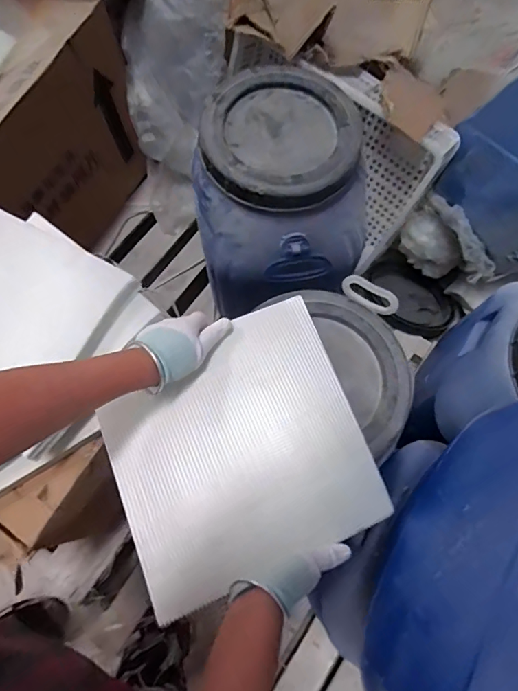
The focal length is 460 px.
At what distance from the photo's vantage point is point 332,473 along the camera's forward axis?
54.2 centimetres

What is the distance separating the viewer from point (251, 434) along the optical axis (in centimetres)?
56.8

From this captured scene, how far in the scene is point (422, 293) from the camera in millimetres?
1291

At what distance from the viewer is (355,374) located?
680 mm

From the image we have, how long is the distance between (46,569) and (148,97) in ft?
3.616

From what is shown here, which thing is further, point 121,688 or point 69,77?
point 69,77

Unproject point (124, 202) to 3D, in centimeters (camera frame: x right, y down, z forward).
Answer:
(-37.6, -39.9, 127.9)

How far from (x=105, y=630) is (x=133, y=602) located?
0.263ft

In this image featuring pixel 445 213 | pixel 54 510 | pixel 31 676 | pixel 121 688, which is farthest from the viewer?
pixel 445 213

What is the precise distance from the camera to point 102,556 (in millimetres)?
1020

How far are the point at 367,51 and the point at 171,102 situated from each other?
0.461 metres

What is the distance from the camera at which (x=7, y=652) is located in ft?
1.652

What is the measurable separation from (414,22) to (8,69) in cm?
88.0

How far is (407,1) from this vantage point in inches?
41.55

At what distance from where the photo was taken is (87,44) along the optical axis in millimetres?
936

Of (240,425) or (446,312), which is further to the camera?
(446,312)

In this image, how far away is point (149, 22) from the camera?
3.224 ft

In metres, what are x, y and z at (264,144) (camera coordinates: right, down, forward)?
(0.010, -0.343, 0.779)

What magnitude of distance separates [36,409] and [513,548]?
37.0cm

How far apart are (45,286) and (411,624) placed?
2.334 feet

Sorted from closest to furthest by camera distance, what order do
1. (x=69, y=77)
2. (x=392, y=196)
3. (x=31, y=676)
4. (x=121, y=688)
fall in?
1. (x=31, y=676)
2. (x=121, y=688)
3. (x=69, y=77)
4. (x=392, y=196)

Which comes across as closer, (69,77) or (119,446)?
(119,446)

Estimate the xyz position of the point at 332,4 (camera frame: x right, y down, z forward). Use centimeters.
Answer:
(14.1, -65.2, 87.3)
